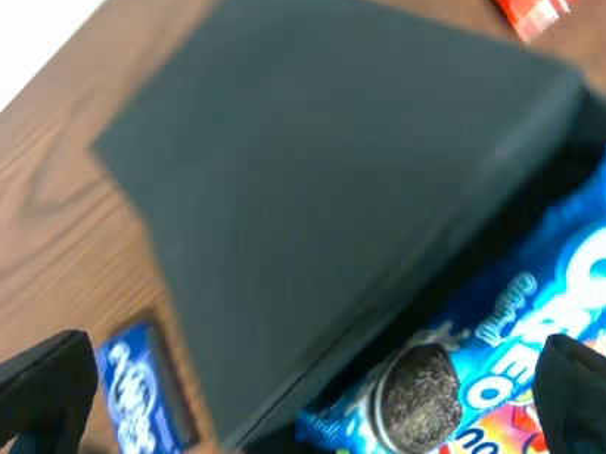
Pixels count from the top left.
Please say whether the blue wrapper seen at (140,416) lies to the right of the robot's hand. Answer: No
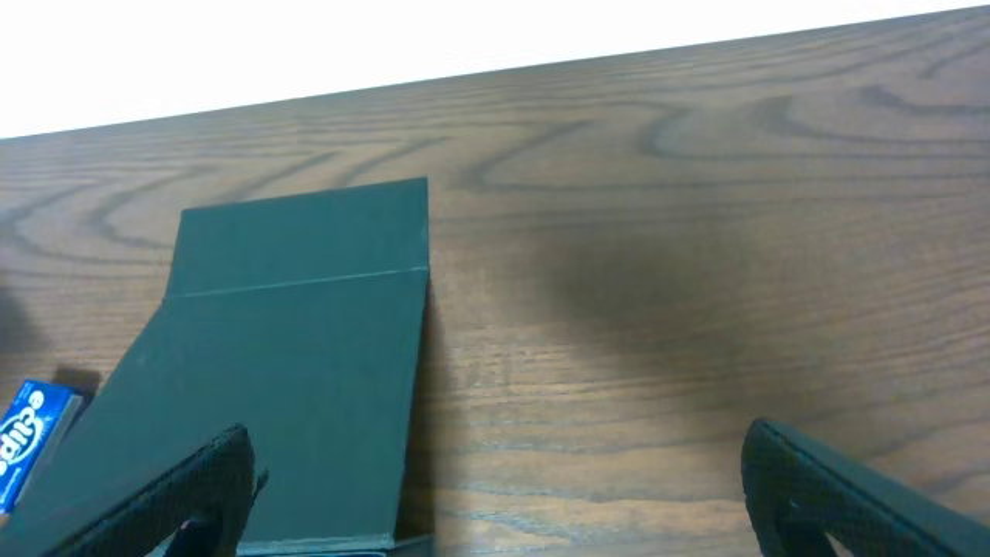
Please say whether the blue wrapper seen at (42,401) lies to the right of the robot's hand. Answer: No
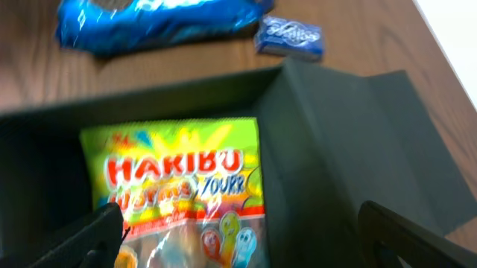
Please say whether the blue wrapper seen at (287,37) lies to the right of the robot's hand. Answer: Yes
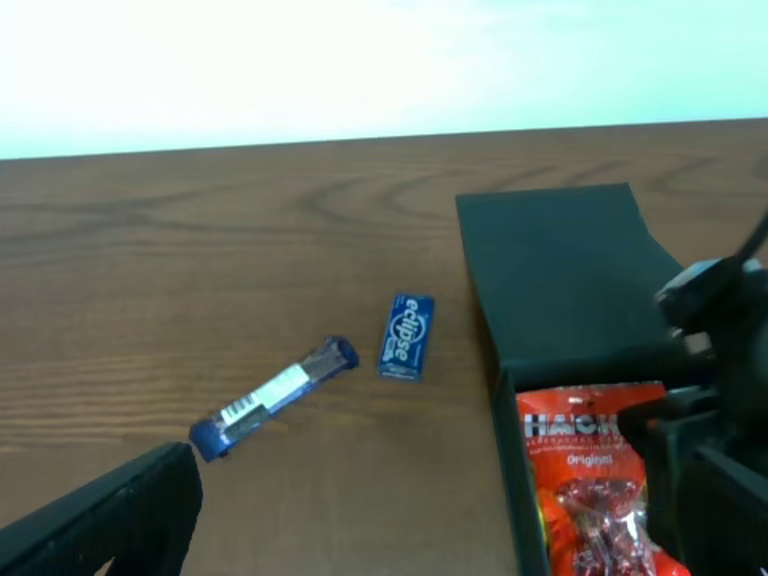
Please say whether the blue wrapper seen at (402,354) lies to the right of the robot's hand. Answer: No
